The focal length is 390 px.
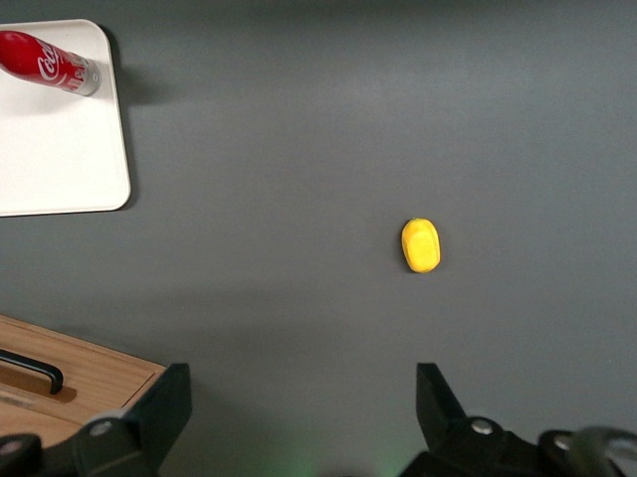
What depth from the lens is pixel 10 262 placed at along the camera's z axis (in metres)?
0.602

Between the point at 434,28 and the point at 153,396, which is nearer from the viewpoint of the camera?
the point at 153,396

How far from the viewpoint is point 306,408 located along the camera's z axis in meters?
0.639

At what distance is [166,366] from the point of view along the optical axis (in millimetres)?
630

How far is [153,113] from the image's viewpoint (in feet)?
1.828

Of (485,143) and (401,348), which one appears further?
(401,348)

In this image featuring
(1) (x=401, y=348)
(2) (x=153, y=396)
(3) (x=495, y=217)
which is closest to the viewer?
(2) (x=153, y=396)

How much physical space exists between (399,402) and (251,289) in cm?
31.0

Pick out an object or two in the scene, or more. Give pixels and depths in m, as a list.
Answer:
- tray [60,149]: 0.569 m
- bottle [47,62]: 0.448 m

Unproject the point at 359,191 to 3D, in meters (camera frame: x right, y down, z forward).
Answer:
(0.055, -0.071, 0.572)

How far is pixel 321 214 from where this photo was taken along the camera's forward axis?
0.579 meters

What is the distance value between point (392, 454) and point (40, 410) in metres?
0.528

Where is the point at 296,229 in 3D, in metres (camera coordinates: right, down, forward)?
(-0.041, -0.015, 0.584)

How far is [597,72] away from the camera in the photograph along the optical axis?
1.758ft

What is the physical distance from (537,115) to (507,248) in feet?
0.651

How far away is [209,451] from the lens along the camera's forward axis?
2.159 feet

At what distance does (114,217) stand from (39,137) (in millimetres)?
158

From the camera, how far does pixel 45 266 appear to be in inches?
23.73
